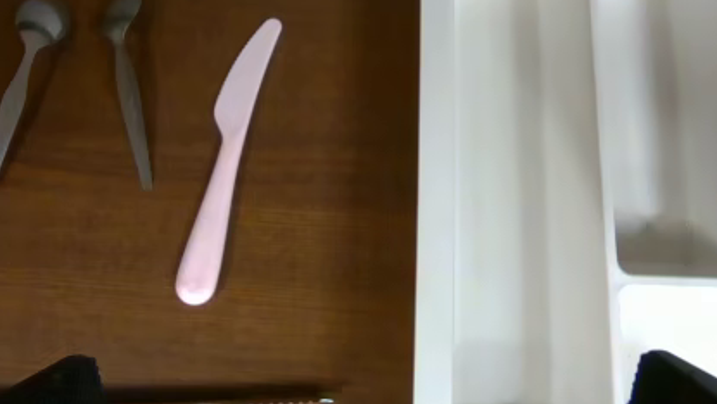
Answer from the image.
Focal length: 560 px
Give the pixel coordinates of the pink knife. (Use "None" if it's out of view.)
column 227, row 157

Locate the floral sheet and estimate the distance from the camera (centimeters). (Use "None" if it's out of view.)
None

